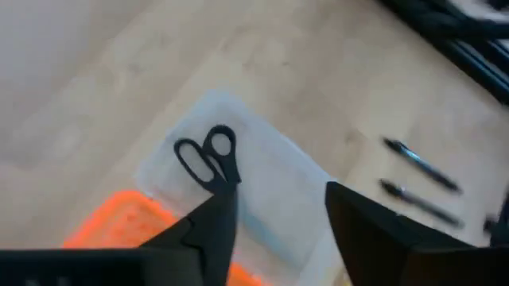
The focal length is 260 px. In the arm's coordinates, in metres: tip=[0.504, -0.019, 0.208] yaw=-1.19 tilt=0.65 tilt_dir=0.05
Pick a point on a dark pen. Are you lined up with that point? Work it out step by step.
Dark pen: pixel (396, 146)
Spot straight below the gripper: (224, 205)
Gap right in the picture ~ 0.238 m
Gap up in the picture ~ 0.081 m
Picture right, in the arm's axes = (cos(yaw), sin(yaw)) = (cos(-1.19), sin(-1.19)) = (0.372, -0.928)
Picture up, in the arm's axes = (-sin(yaw), cos(yaw)) = (0.928, 0.372)
Move = gap right * picture right + gap up * picture up = 0.238 * (0.372, -0.928) + 0.081 * (0.928, 0.372) = (0.164, -0.191) m
Target = tip + move = (0.504, -0.019) + (0.164, -0.191) = (0.668, -0.210) m
Length of the move = sqrt(0.164**2 + (-0.191)**2) = 0.252 m
Lined up (within 0.02 m)? 0.252 >= 0.02, so no
